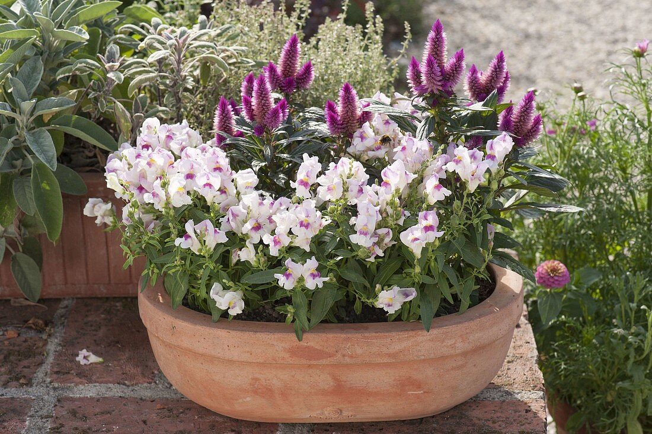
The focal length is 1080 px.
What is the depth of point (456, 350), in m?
1.245
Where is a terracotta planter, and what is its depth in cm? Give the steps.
Location: (334, 361)
Edges: (159, 364), (506, 354)
Size in pixels = sqrt((506 - 159)^2 + (364 - 354)^2) = 347 px
Physical size ≈ 40.4 cm
Depth = focal length * physical size / size in pixels = 1080 * 40.4 / 347 = 125.7 cm
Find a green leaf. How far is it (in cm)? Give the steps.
Location: (47, 200)
Edges: (39, 162), (56, 240)
Size in pixels = sqrt((56 - 39)^2 + (240 - 162)^2) = 80 px
Physical size ≈ 10.4 cm
Depth = focal length * physical size / size in pixels = 1080 * 10.4 / 80 = 140.4 cm
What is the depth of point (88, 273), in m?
1.574
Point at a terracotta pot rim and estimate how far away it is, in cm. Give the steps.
Location: (334, 335)
Edges: (151, 332), (516, 322)
Size in pixels = sqrt((516 - 151)^2 + (332 - 322)^2) = 365 px
Physical size ≈ 41.9 cm
Depth = focal length * physical size / size in pixels = 1080 * 41.9 / 365 = 124.0 cm
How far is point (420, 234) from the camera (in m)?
1.183
